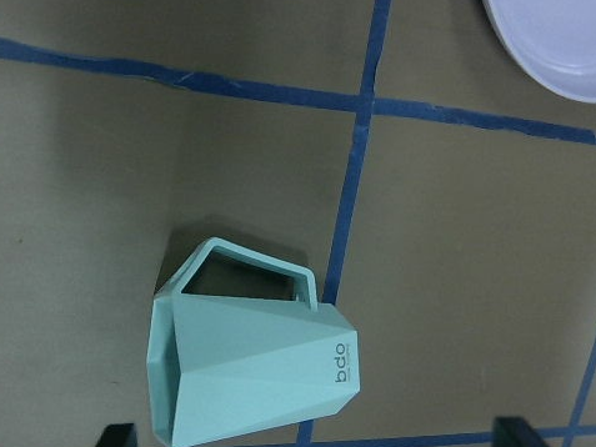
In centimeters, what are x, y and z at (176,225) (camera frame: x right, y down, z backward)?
(-6.9, 0.1, -32.7)

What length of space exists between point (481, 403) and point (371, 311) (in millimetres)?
133

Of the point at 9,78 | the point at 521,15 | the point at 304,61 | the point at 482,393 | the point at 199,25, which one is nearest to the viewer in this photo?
the point at 9,78

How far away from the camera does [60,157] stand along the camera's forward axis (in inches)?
11.62

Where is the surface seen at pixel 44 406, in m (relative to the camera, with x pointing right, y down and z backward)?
(-0.147, 0.106, -0.329)

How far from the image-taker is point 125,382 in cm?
34.3

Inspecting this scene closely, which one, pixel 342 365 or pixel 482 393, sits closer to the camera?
pixel 342 365

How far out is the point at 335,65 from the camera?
33.4 centimetres

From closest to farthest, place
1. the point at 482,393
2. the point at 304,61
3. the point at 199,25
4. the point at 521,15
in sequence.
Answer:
the point at 199,25, the point at 304,61, the point at 521,15, the point at 482,393

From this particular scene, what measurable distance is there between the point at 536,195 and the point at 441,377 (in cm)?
14.6

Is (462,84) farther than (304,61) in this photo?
Yes

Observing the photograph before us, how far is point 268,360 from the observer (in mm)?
294

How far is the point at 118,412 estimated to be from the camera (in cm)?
34.6

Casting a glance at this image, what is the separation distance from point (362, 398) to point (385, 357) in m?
0.03

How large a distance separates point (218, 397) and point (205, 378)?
1.4 cm

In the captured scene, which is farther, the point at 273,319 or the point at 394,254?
the point at 394,254

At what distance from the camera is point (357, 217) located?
1.206 ft

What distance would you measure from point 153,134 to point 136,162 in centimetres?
1.8

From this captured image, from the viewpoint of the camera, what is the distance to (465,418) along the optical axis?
448mm

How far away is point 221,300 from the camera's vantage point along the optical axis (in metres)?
0.31

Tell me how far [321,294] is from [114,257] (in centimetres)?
13.2

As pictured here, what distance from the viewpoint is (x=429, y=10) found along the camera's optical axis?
0.34 meters

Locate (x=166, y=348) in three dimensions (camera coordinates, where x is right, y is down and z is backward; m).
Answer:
(-0.078, 0.075, -0.342)
